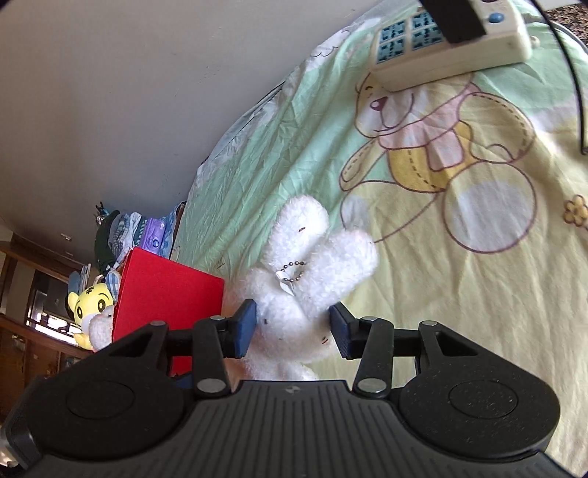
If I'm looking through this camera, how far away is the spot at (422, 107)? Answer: ~20.3 centimetres
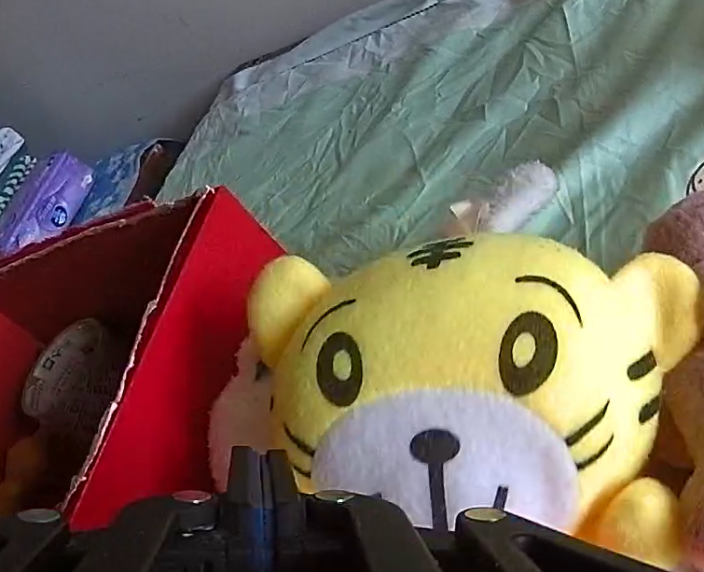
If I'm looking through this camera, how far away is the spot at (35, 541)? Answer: ~7.6 centimetres
